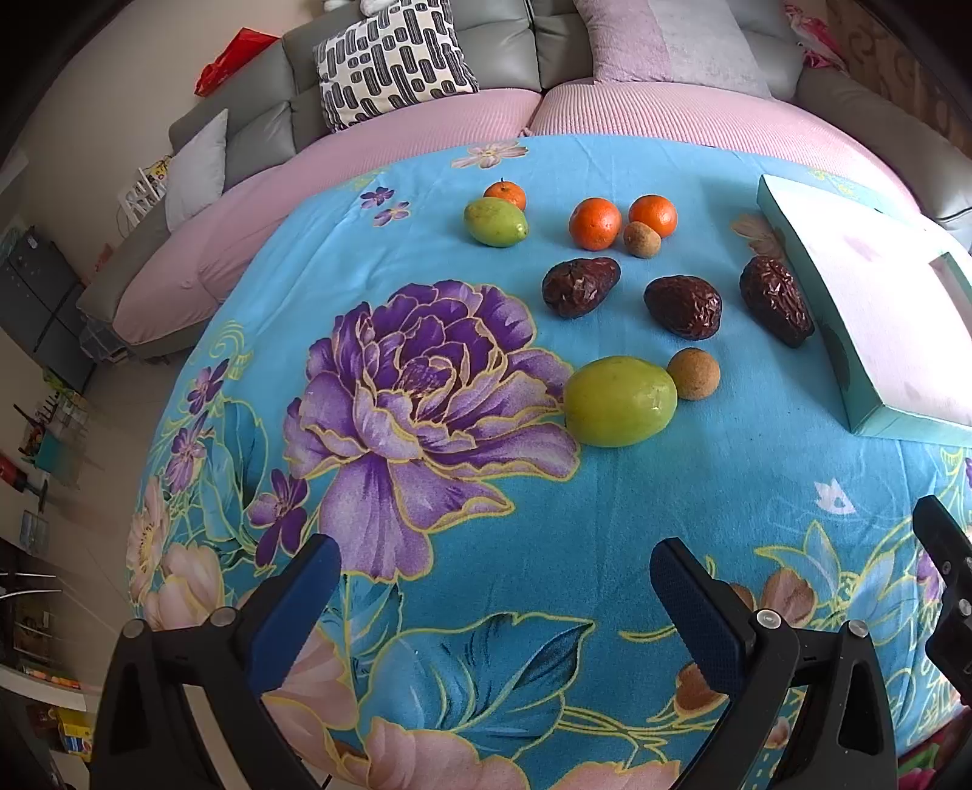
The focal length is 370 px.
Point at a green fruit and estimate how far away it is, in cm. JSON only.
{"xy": [619, 401], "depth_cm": 14.4}
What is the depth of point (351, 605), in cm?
15.2
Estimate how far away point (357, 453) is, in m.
0.191
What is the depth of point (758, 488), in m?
0.135
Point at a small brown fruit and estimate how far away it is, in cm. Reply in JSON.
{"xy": [643, 242], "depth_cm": 21.0}
